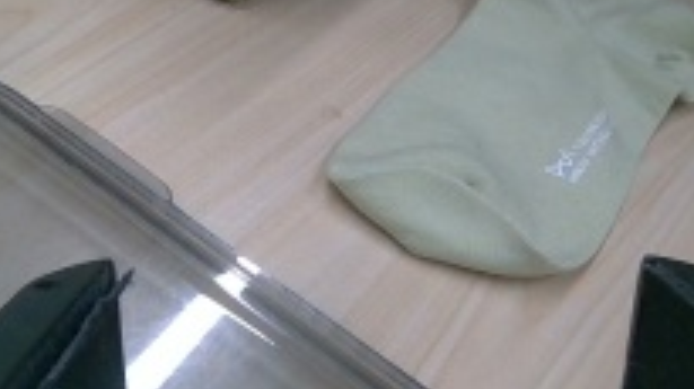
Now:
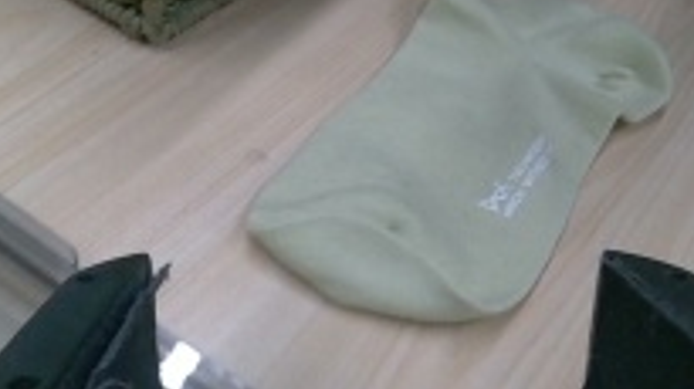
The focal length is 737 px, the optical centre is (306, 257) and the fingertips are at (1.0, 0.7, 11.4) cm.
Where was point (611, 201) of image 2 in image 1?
[669, 175]
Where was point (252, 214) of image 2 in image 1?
[331, 165]
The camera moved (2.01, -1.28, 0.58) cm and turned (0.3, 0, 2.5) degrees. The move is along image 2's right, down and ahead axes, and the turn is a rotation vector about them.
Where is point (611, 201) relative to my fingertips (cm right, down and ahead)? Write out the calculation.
Same point in image 1: (669, 175)
Lens distortion: small
Without the rotation = (669, 175) rotated by (-0.3, 0, -2.5) degrees = (665, 163)
Disparity in x = 665 - 611 = 54 px
Pixels from centre = 665 - 306 = 359 px
Depth = (focal length × move right - pixels from centre × move ahead) / disparity = (737 × 2.01 - 359 × 0.58) / 54 = (1481.37 - 208.22) / 54 = 1273.15 / 54 = 23.6 cm
Right of the camera = (x - centre x) × depth / focal length = (611 - 306) × 23.6 / 737 = 9.8 cm
Down from the camera = (y - centre y) × depth / focal length = (201 - 257) × 23.6 / 737 = -1.8 cm
Offset = (right, down, depth) - fingertips = (9.8, -1.8, 23.6) - (1.0, 0.7, 11.4) = (8.8, -2.5, 12.2) cm
Would closing now pinch that exact spot? no
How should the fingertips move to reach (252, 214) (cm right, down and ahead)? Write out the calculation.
Same point in image 1: (331, 165)
Lens distortion: small
Without the rotation = (331, 165) rotated by (-0.3, 0, -2.5) degrees = (327, 168)
Disparity in x = 327 - 252 = 75 px
Pixels from centre = 327 - 306 = 21 px
Depth = (focal length × move right - pixels from centre × move ahead) / disparity = (737 × 2.01 - 21 × 0.58) / 75 = (1481.37 - 12.18) / 75 = 1469.19 / 75 = 19.6 cm
Right of the camera = (x - centre x) × depth / focal length = (252 - 306) × 19.6 / 737 = -1.4 cm
Down from the camera = (y - centre y) × depth / focal length = (214 - 257) × 19.6 / 737 = -1.1 cm
Offset = (right, down, depth) - fingertips = (-1.4, -1.1, 19.6) - (1.0, 0.7, 11.4) = (-2.4, -1.8, 8.2) cm
Would closing now pinch that exact spot? no
